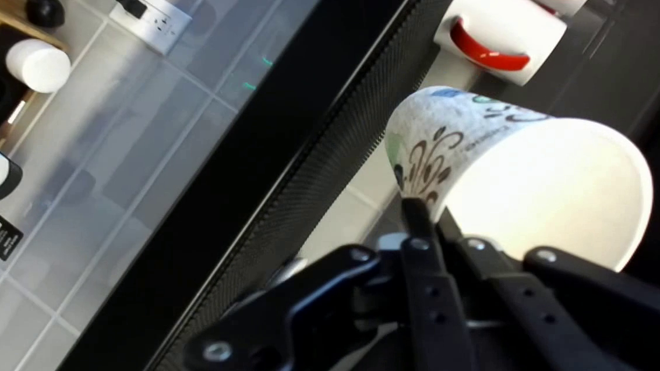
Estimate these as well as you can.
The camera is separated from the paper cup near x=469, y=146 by 156 mm.
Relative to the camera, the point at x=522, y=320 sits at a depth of 87 mm.
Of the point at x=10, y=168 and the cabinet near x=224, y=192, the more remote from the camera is the point at x=10, y=168.
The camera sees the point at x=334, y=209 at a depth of 593 mm.
